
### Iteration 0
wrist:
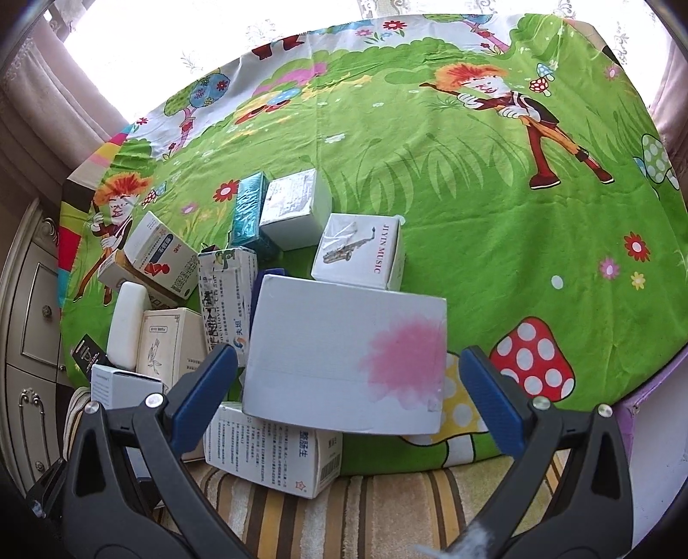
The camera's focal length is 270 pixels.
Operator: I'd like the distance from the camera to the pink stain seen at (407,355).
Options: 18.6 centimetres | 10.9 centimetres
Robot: 10.9 centimetres
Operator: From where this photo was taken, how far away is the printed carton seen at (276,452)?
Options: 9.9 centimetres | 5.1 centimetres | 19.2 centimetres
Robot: 9.9 centimetres
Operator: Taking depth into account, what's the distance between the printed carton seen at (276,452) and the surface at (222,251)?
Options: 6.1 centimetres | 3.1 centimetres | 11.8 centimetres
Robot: 11.8 centimetres

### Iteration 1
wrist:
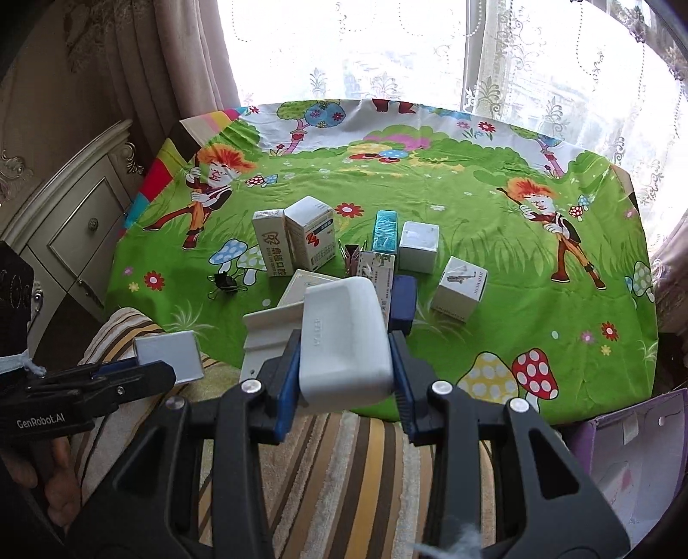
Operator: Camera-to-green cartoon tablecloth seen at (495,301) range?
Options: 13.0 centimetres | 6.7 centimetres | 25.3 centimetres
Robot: 25.3 centimetres
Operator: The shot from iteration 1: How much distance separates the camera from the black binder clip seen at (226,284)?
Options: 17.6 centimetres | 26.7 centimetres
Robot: 26.7 centimetres
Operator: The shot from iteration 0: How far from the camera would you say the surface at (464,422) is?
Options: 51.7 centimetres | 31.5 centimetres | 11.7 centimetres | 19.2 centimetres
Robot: 11.7 centimetres

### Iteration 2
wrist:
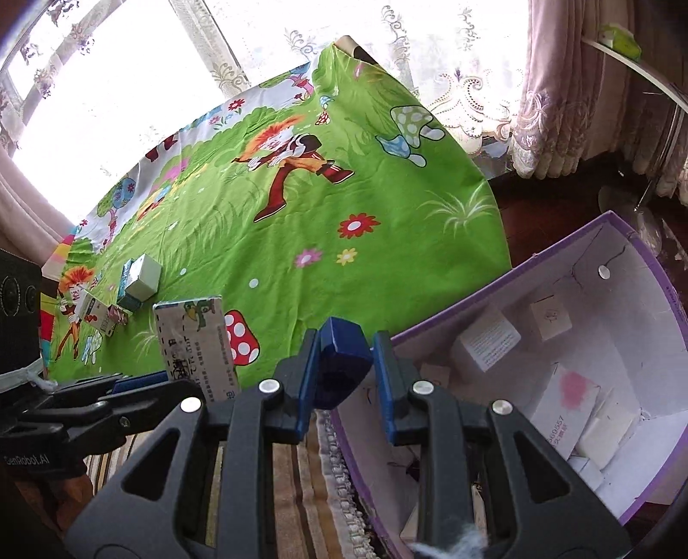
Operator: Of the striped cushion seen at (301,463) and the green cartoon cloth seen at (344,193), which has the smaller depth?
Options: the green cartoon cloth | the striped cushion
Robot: the striped cushion
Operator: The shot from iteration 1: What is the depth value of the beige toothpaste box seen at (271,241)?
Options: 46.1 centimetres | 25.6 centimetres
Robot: 25.6 centimetres

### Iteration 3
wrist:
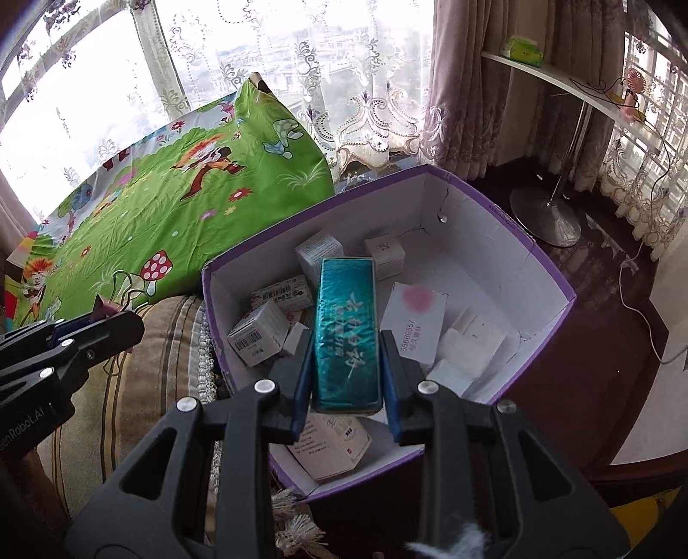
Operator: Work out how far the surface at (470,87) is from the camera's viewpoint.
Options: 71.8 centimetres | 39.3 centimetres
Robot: 71.8 centimetres
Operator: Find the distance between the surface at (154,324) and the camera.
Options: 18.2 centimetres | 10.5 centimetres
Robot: 18.2 centimetres
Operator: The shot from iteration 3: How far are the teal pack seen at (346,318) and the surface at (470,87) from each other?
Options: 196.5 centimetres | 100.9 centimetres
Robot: 100.9 centimetres
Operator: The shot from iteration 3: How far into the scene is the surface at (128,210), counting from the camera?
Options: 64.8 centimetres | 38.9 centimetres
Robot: 38.9 centimetres
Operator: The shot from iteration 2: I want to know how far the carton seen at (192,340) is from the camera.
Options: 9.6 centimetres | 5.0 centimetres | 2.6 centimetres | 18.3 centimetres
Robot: 9.6 centimetres
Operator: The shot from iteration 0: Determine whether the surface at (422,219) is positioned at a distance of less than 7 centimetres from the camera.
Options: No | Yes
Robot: No
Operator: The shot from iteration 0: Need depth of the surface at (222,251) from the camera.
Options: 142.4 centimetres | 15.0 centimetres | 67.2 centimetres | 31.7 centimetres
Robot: 15.0 centimetres
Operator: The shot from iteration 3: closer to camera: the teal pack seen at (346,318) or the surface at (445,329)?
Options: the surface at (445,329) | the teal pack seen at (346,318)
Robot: the teal pack seen at (346,318)
